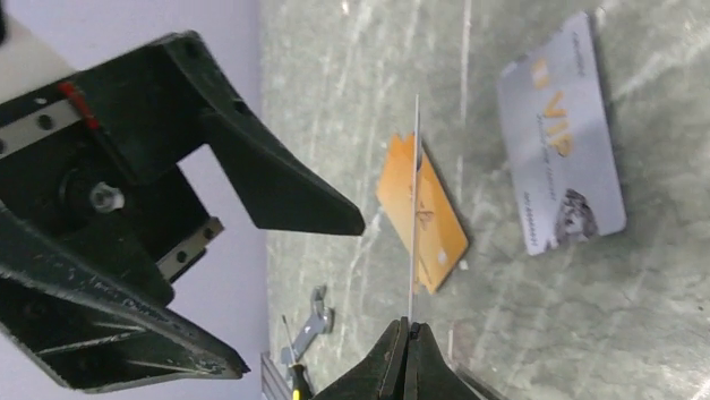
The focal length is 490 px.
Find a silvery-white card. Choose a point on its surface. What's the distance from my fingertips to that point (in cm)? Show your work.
Where the fingertips would meet: at (410, 331), depth ≈ 14.9 cm
Silvery-white card: at (548, 87), depth ≈ 20.7 cm
Forward = object depth - fingertip depth = 20.7 - 14.9 = 5.8 cm
Right of the fingertips ≈ 5.6 cm
Down from the fingertips ≈ -9.6 cm
Total distance = sqrt(forward^2 + right^2 + down^2) = sqrt(5.8^2 + 5.6^2 + (-9.6)^2) = 12.5 cm
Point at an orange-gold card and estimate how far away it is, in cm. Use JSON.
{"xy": [442, 238], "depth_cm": 29.2}
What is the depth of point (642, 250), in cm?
18.0
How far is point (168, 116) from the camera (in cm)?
22.8
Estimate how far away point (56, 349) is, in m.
0.18
